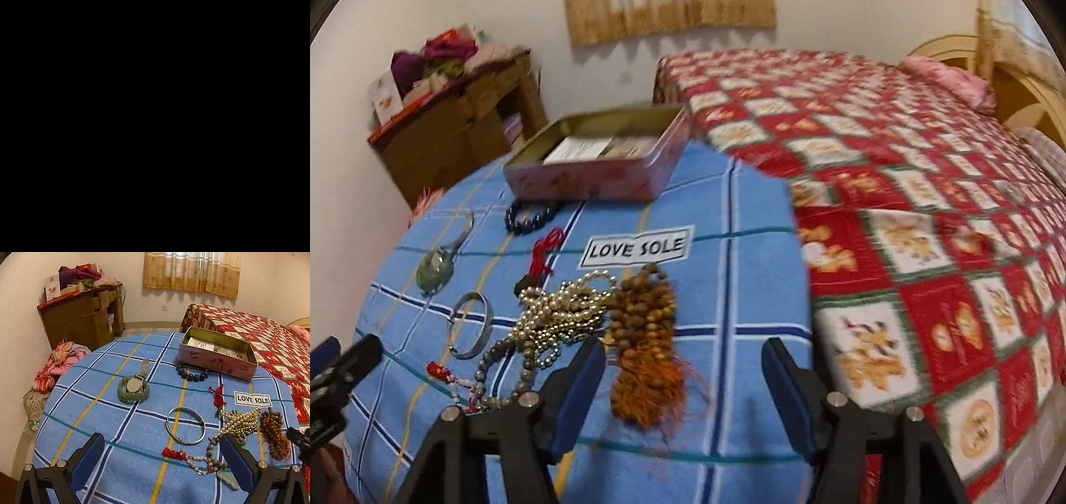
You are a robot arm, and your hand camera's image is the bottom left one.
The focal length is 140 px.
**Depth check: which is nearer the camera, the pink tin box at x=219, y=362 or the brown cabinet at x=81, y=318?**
pink tin box

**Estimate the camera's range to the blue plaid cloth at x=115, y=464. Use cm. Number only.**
15.4

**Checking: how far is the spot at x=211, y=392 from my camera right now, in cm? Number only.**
26.3

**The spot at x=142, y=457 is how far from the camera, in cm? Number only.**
16.4

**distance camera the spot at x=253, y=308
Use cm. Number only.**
177.4

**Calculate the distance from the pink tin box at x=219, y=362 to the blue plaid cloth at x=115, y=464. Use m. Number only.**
0.285

